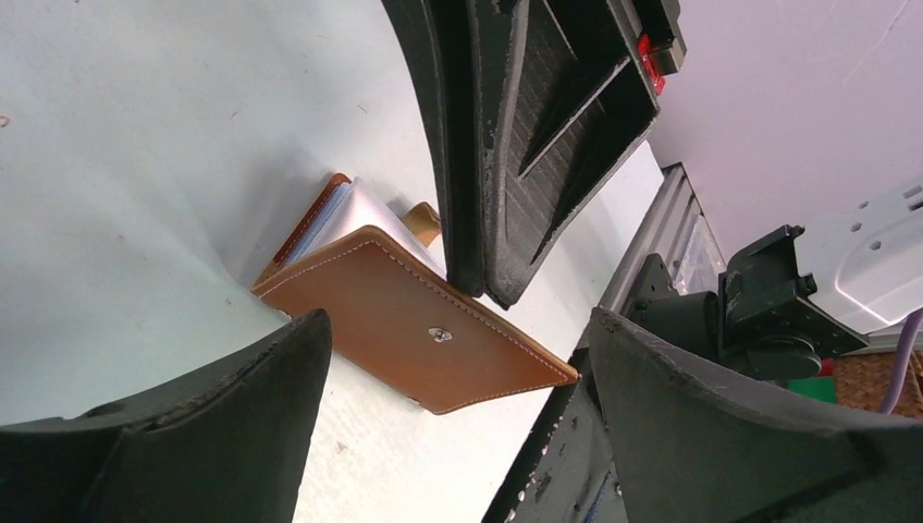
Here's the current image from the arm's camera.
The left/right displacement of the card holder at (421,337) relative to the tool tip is 14 millimeters to the left.
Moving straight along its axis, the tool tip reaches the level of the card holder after 7 millimeters.
